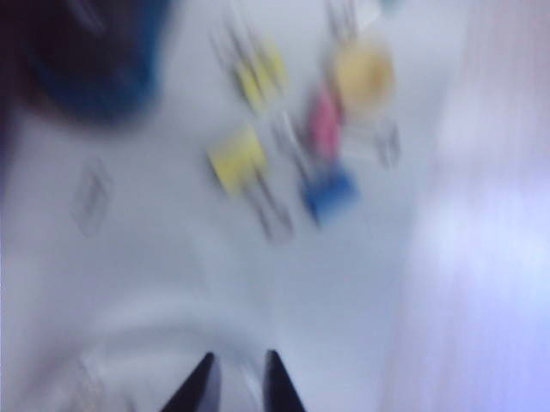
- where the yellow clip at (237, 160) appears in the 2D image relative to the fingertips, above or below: above
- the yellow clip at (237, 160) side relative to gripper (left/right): left
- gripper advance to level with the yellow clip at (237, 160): 11 cm
